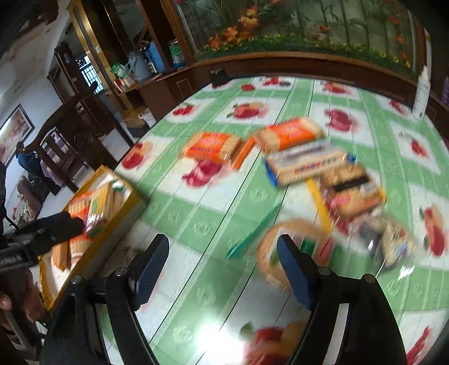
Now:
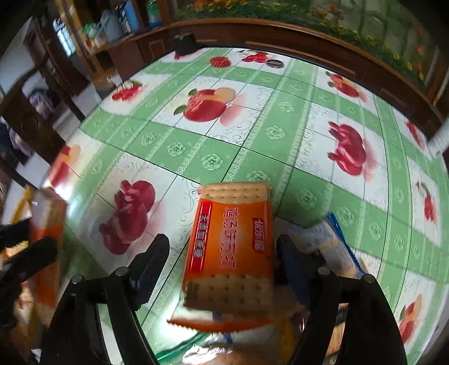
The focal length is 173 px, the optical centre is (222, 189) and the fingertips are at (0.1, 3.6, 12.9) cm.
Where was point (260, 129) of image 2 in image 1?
[282, 117]
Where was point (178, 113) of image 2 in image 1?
[229, 116]
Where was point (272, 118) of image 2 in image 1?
[288, 112]
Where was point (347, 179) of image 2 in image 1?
[339, 133]
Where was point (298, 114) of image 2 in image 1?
[303, 108]
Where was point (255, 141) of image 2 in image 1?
[280, 122]
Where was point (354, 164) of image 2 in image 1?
[344, 126]
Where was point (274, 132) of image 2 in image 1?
[290, 117]
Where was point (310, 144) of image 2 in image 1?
[313, 120]
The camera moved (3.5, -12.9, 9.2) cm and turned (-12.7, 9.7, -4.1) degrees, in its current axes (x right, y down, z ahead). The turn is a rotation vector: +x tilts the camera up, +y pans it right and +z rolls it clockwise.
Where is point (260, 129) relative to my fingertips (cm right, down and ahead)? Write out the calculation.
In image 1: (282, 117)
Lens distortion: too large to triangulate
Depth by eye ≈ 19.2 cm
Right of the camera ≈ 4.5 cm
Down from the camera ≈ -7.1 cm
From the fingertips = (right, down, depth) - fingertips = (4.5, -7.1, 19.2) - (0.1, 3.6, 12.9) = (4.4, -10.7, 6.3) cm
Would closing now pinch that exact spot? no
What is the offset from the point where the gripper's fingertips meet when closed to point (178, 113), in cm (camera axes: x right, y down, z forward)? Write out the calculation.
In image 1: (229, 116)
Lens distortion: small
Without the rotation = (229, 116) rotated by (12.7, -9.7, 4.1) degrees = (206, 64)
Disparity in y = 64 - 113 = -49 px
Pixels from centre = 64 - 189 = -125 px
Depth = (focal length · move down - pixels from centre · move ahead) / disparity = (173 · (-12.9) - (-125) · 9.2) / (-49) = (-2231.7 - (-1150)) / (-49) = -1081.7 / (-49) = 22.1 cm
Right of the camera ≈ -6.1 cm
Down from the camera ≈ -10.7 cm
From the fingertips = (right, down, depth) - fingertips = (-6.1, -10.7, 22.1) - (0.1, 3.6, 12.9) = (-6.2, -14.3, 9.2) cm
Would closing now pinch that exact spot? no
